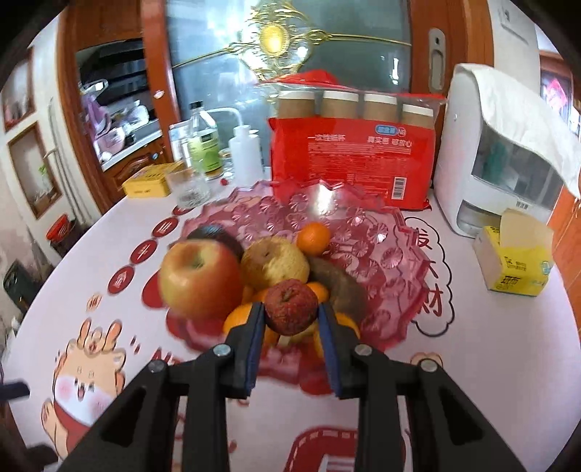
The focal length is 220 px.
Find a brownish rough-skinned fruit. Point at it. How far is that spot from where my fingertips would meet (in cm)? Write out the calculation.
Where the fingertips would meet: at (293, 311), depth ≈ 12.9 cm
Brownish rough-skinned fruit: at (291, 304), depth ≈ 11.0 cm
Forward = object depth - fingertip depth = 11.0 - 12.9 = -1.9 cm
Right of the fingertips ≈ -0.1 cm
Down from the fingertips ≈ -0.9 cm
Distance = √(forward² + right² + down²) = √((-1.9)² + (-0.1)² + (-0.9)²) = 2.1 cm
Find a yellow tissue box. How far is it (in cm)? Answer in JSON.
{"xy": [148, 182], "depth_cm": 44.9}
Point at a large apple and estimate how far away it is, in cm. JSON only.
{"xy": [200, 282], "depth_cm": 14.1}
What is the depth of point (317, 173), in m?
0.328
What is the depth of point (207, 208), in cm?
27.4
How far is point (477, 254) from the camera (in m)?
0.267
